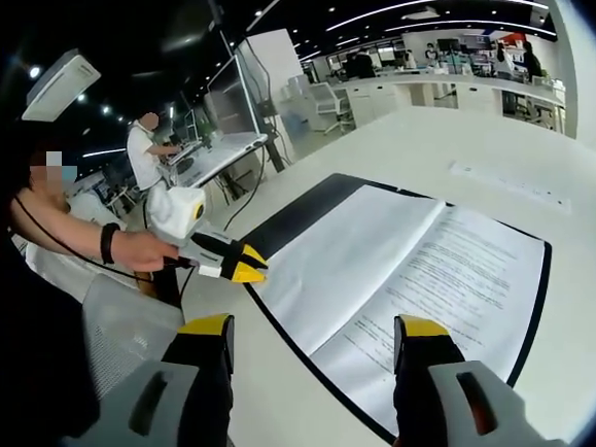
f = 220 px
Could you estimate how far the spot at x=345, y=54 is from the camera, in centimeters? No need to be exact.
392 centimeters.
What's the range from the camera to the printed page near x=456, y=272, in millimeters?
197 millimeters.
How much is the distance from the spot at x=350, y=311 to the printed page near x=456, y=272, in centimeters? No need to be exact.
13 centimeters.
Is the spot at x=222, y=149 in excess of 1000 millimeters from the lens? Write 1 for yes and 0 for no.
0
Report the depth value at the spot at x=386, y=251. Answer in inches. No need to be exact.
11 inches.
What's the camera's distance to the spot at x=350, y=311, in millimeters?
221 millimeters.
